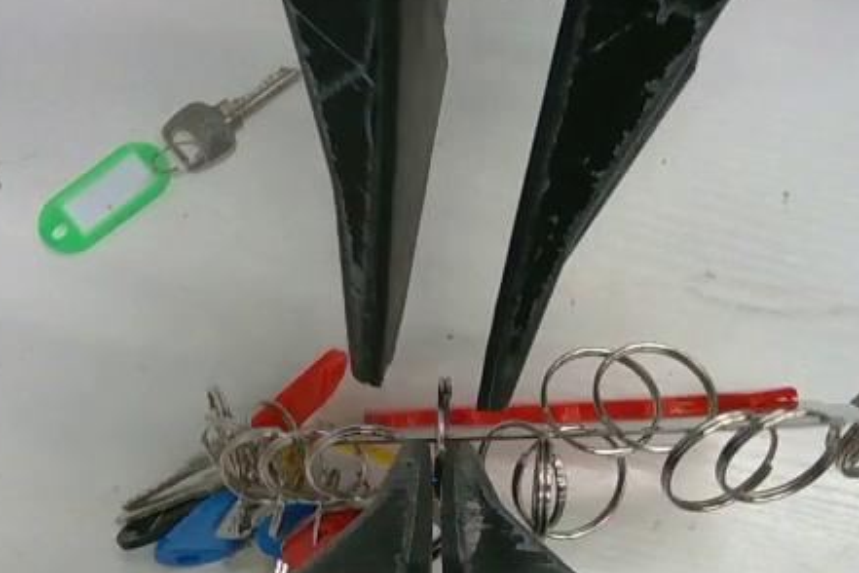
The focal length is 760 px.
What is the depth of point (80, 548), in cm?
22.0
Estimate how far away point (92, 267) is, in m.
0.246
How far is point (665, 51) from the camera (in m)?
0.090
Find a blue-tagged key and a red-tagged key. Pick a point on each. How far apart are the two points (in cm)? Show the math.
Blue-tagged key: at (193, 544), depth ≈ 20.7 cm
Red-tagged key: at (310, 390), depth ≈ 22.2 cm
Difference in the image plane ≈ 5.1 cm
Depth difference = 22.2 - 20.7 = 1.5 cm
Distance = √(difference in the image plane² + depth difference²) = √(5.1² + 1.5²) = 5.3 cm
